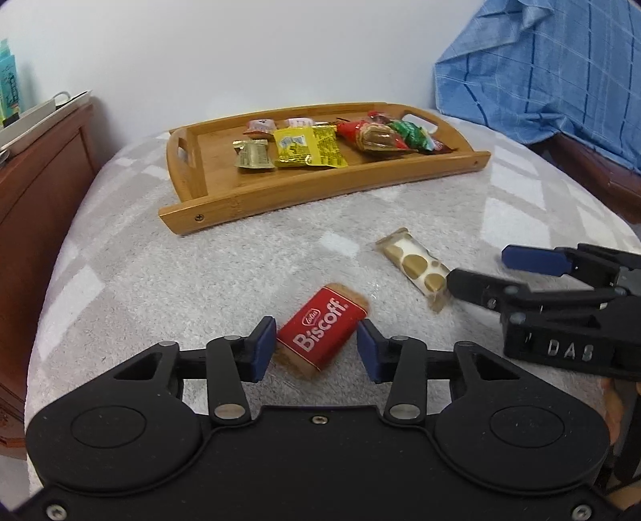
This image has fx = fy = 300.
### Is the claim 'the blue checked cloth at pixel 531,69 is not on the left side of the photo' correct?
Yes.

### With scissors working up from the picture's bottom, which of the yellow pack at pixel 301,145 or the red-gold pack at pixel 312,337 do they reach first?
The red-gold pack.

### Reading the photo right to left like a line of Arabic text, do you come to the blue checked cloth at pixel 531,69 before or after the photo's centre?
Before.

